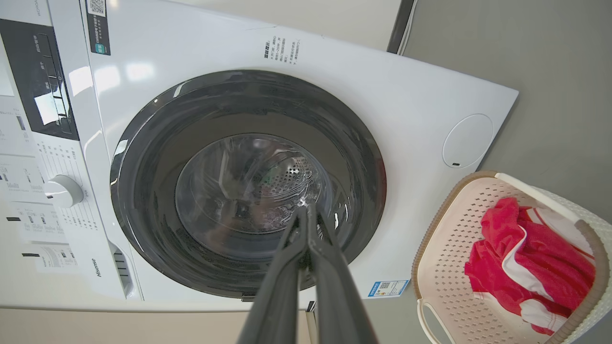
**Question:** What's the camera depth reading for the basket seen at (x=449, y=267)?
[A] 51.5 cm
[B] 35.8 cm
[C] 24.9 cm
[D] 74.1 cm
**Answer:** A

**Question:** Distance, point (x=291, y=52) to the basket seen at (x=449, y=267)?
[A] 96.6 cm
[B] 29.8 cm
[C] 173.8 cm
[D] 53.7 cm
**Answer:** D

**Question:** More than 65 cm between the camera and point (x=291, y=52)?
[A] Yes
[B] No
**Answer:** B

